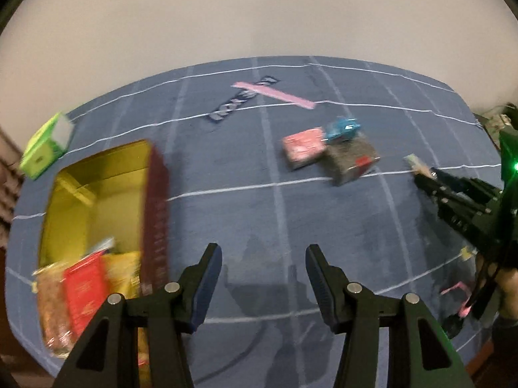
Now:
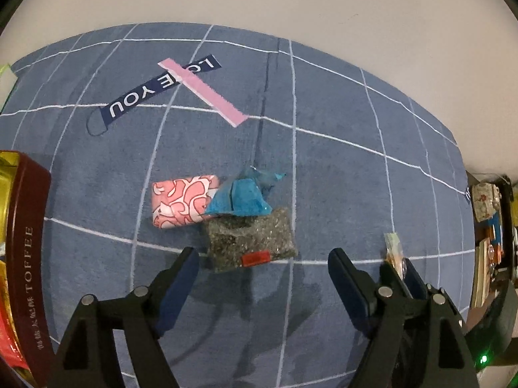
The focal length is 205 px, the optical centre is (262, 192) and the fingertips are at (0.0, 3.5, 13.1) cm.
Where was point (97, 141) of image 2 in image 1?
[213, 135]
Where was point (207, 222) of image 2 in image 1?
[328, 148]
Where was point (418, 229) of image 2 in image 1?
[448, 149]
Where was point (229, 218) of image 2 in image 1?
[338, 145]
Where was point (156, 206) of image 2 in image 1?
[291, 149]
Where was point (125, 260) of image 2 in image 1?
[268, 199]
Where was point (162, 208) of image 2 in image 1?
[296, 148]
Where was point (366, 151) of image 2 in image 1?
[392, 108]
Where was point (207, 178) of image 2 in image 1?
[317, 128]
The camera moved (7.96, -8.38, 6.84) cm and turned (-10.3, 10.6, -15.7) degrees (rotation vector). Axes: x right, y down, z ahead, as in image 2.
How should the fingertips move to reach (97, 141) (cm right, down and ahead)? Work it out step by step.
In image 1: (213, 135)
Lens distortion: too large to triangulate
Estimated depth ≈ 14.2 cm
Right of the camera ≈ -15.6 cm
Down from the camera ≈ -4.8 cm
From the fingertips = (right, down, depth) − fingertips = (-15.6, -4.8, 14.2) − (0.0, 3.5, 13.1) = (-15.6, -8.3, 1.1) cm
Between the fingers? no
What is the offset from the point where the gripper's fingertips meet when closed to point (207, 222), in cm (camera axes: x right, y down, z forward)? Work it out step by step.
In image 1: (328, 148)
Lens distortion: too large to triangulate
Estimated depth ≈ 12.6 cm
Right of the camera = (x − centre x) × depth / focal length = (207 − 262) × 12.6 / 205 = -3.4 cm
Down from the camera = (y − centre y) × depth / focal length = (222 − 192) × 12.6 / 205 = 1.8 cm
From the fingertips = (right, down, depth) − fingertips = (-3.4, 1.8, 12.6) − (0.0, 3.5, 13.1) = (-3.4, -1.7, -0.5) cm
Between the fingers? maybe
